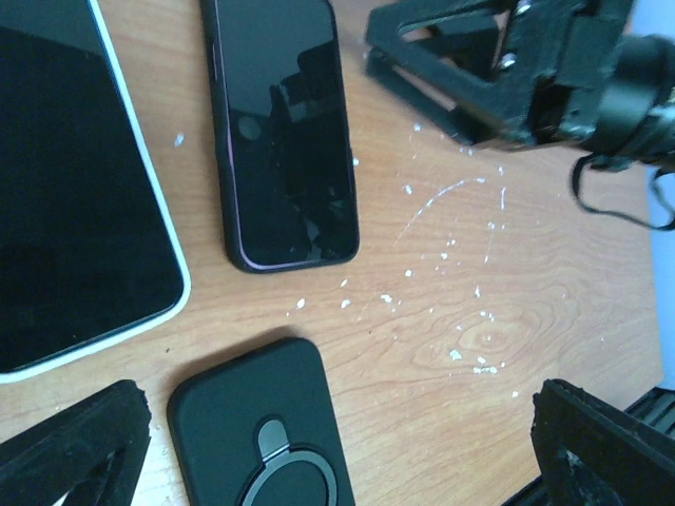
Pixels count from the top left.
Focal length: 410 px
I need to know: is pixel column 193, row 428 nearer the camera than the black phone at pixel column 289, row 158 is? Yes or no? Answer: Yes
Tell me how far into the scene pixel column 627, row 329 sits, measured from the camera. Answer: Pixel column 627, row 329 appears at a camera distance of 52.8 cm.
nearer the camera? pixel column 415, row 75 or pixel column 80, row 147 Answer: Between pixel column 415, row 75 and pixel column 80, row 147, the one that comes first in depth is pixel column 80, row 147.
does pixel column 138, row 319 sit closer to the lens than pixel column 377, row 123 does
Yes or no? Answer: Yes
depth from camera for pixel column 547, row 50 Answer: The z-distance from the camera to pixel column 547, row 50 is 16.4 cm.
